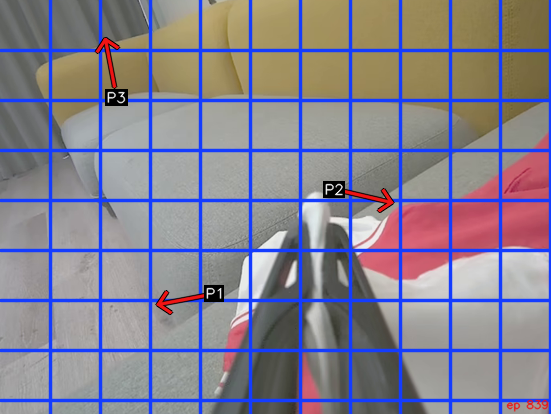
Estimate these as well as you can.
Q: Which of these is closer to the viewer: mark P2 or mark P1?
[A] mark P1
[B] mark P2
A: B
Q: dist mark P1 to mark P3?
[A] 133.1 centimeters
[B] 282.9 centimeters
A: B
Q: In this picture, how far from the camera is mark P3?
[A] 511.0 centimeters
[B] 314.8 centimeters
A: B
